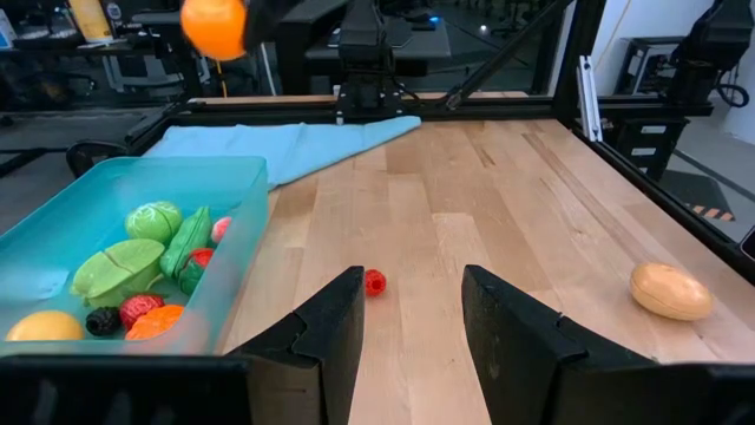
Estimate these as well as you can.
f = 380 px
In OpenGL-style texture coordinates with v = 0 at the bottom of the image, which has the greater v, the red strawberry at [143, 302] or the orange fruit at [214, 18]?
the orange fruit
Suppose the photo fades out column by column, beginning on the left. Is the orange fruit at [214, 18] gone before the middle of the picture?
yes
